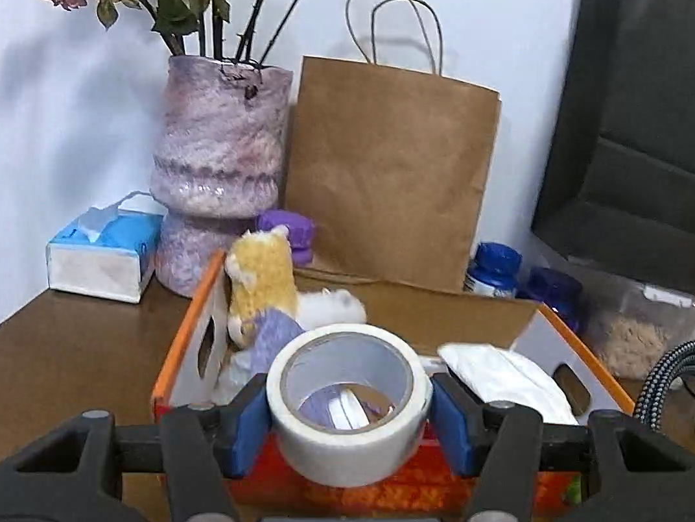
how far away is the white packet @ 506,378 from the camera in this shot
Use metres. 0.320
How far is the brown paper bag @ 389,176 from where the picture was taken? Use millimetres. 463
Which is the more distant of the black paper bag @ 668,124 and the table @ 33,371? black paper bag
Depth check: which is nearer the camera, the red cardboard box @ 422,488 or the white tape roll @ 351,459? white tape roll
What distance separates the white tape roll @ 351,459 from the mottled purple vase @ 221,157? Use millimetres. 346
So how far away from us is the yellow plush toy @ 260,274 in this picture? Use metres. 0.380
